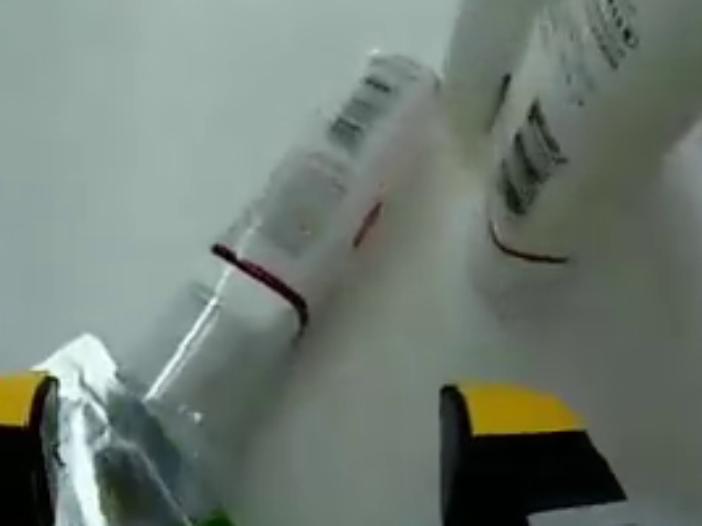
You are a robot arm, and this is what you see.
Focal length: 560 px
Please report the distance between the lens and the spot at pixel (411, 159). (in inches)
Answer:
Looks like 7 inches.
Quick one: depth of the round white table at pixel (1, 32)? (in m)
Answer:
About 0.19 metres from the camera.
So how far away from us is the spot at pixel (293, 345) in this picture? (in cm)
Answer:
15 centimetres from the camera.
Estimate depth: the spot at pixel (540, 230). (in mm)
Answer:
Approximately 120 millimetres.
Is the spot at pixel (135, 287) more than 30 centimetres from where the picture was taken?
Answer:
Nope.
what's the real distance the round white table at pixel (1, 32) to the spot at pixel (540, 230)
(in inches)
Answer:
Roughly 9 inches.
